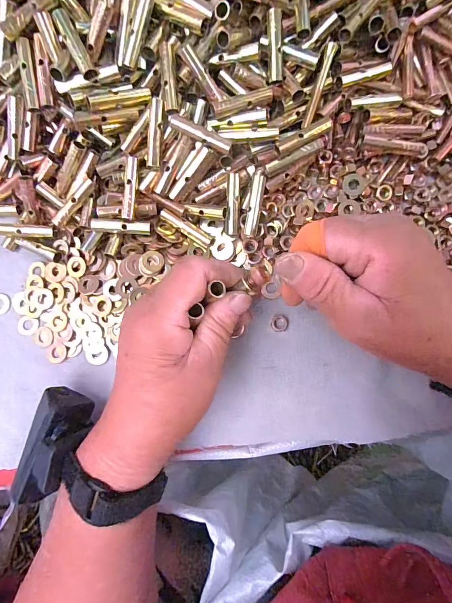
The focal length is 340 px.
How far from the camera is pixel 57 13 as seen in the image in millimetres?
210

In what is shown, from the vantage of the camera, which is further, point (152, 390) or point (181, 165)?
point (181, 165)

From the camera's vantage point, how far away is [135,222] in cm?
24.6

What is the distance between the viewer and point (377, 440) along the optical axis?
23.8 centimetres

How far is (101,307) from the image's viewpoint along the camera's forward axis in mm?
255

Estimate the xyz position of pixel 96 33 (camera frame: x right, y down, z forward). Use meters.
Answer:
(-0.083, -0.171, 0.215)

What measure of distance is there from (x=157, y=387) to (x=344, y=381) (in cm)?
13.7

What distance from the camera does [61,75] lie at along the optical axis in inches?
8.40

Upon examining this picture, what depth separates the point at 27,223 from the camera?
0.265m

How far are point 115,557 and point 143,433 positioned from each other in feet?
0.282

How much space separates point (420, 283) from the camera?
0.162m

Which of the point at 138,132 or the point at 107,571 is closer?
the point at 107,571

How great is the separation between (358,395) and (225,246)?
0.146 metres

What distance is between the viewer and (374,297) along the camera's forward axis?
0.560 feet

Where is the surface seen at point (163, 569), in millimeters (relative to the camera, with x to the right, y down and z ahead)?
(-52, 224, 281)

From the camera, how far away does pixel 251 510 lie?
337mm

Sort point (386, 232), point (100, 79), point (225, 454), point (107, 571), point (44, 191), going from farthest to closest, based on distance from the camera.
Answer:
point (225, 454) → point (44, 191) → point (100, 79) → point (107, 571) → point (386, 232)

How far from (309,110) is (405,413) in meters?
0.227

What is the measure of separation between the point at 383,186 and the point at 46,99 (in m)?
0.246

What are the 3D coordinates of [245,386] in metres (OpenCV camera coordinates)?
(0.014, 0.063, 0.250)

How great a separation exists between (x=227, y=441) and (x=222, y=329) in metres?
0.099

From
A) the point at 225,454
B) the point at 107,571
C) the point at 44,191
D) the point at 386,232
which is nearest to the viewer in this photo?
the point at 386,232

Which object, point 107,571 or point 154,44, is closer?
point 107,571
